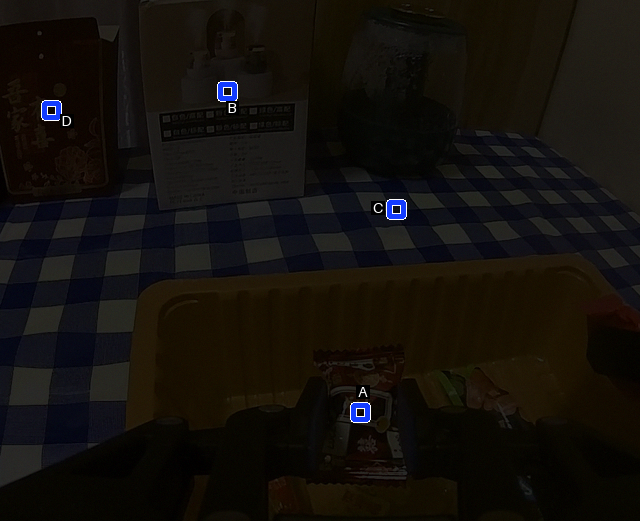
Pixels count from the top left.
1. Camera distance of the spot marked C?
~419 mm
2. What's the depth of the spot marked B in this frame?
~343 mm
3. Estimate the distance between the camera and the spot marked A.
~144 mm
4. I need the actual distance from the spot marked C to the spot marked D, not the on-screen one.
~320 mm
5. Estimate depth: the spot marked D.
~335 mm
